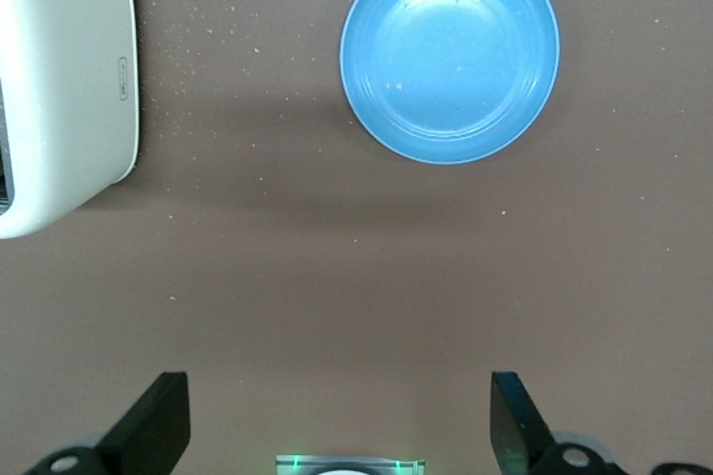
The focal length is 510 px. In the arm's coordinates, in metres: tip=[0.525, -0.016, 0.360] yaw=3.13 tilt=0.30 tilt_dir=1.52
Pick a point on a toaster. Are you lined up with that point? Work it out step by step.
Toaster: pixel (40, 79)
Going straight down, the gripper lands at: (365, 116)
Error right in the image: about -0.214 m
Error up in the image: about 0.064 m
Image right, in the arm's axes = (cos(yaw), sin(yaw)) = (cos(3.13), sin(3.13)) = (-1.000, 0.012)
Image up, in the arm's axes = (-sin(yaw), cos(yaw)) = (-0.012, -1.000)
Move = error right * image right + error up * image up = -0.214 * (-1.000, 0.012) + 0.064 * (-0.012, -1.000) = (0.213, -0.067) m
New position = tip + move = (0.525, -0.016) + (0.213, -0.067) = (0.738, -0.083) m
Distance to move = sqrt(0.213^2 + (-0.067)^2) = 0.223 m
Lined up (within 0.02 m)? 0.223 >= 0.02, so no
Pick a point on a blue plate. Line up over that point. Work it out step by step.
Blue plate: pixel (452, 52)
Going straight down, the gripper lands at: (365, 116)
Error right in the image: about 0.082 m
Error up in the image: about 0.057 m
Image right, in the arm's axes = (cos(yaw), sin(yaw)) = (cos(3.13), sin(3.13)) = (-1.000, 0.012)
Image up, in the arm's axes = (-sin(yaw), cos(yaw)) = (-0.012, -1.000)
Move = error right * image right + error up * image up = 0.082 * (-1.000, 0.012) + 0.057 * (-0.012, -1.000) = (-0.083, -0.056) m
New position = tip + move = (0.525, -0.016) + (-0.083, -0.056) = (0.442, -0.072) m
Distance to move = sqrt((-0.083)^2 + (-0.056)^2) = 0.100 m
Lined up before moving (within 0.02 m)? 0.100 >= 0.02, so no
